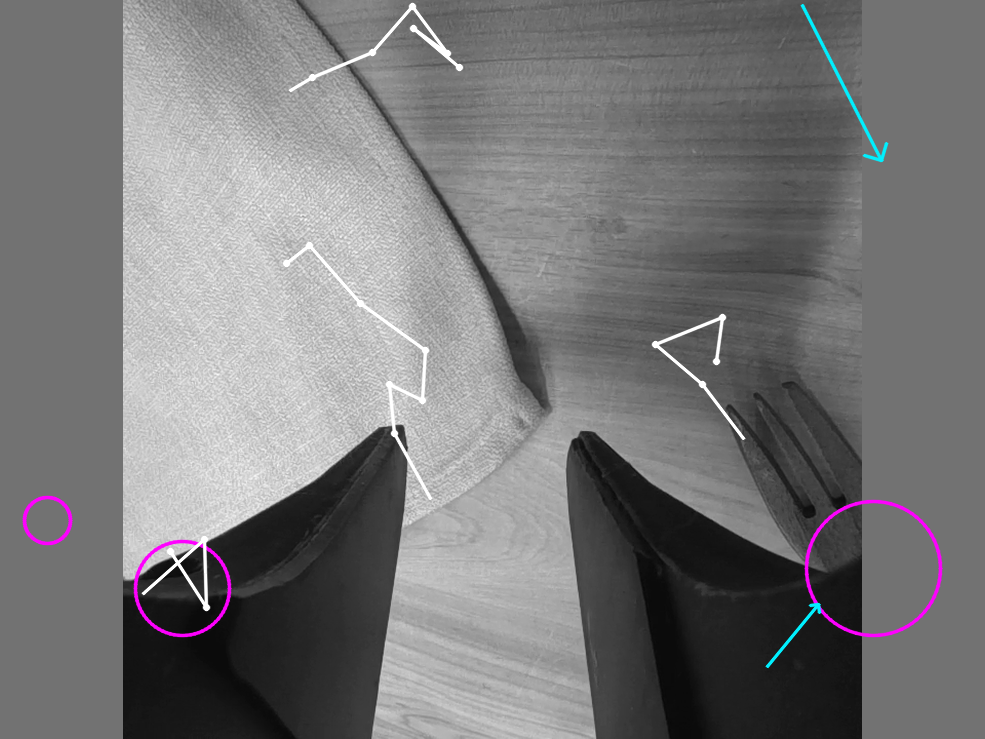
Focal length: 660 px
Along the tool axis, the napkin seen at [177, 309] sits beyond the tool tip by 8 centimetres.
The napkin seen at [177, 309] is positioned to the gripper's left.
